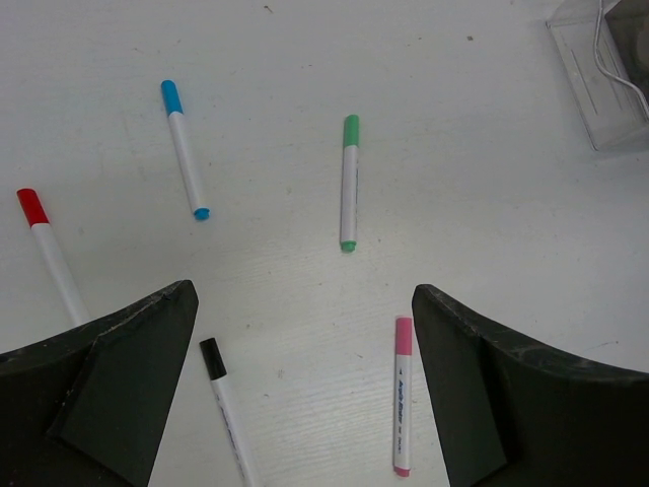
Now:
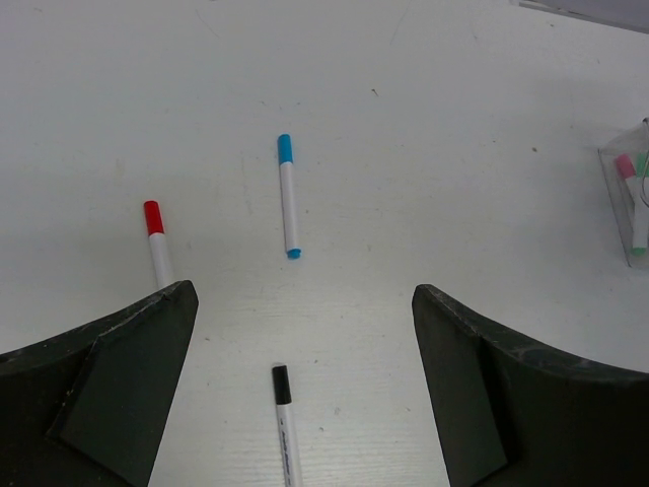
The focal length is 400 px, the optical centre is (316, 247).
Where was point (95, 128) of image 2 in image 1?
out of view
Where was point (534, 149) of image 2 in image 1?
[470, 37]
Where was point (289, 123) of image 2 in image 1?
[172, 67]
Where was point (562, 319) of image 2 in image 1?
[524, 224]
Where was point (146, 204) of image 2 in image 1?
[20, 193]
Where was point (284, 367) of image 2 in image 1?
[212, 340]
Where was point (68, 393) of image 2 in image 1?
on the gripper
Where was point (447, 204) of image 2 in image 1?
[373, 122]
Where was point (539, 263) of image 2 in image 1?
[491, 167]
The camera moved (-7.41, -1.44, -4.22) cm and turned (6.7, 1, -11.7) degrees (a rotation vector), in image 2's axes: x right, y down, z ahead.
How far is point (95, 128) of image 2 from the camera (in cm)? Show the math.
In image 1: out of view, so can't triangulate
Estimated depth: about 35.4 cm
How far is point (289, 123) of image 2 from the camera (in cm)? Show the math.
In image 1: (172, 67)
Lens distortion: small
Without the rotation = (172, 67) rotated by (-6.7, -1, 11.7) degrees = (204, 95)
Parallax in x = 204 - 289 = -85 px
Pixels from centre = 204 - 316 = -112 px
Depth = (focal length * move right - pixels from centre * move ahead) / parallax = (400 * (-7.41) - (-112) * (-4.22)) / (-85) = (-2964 - 472.64) / (-85) = -3436.64 / (-85) = 40.4 cm
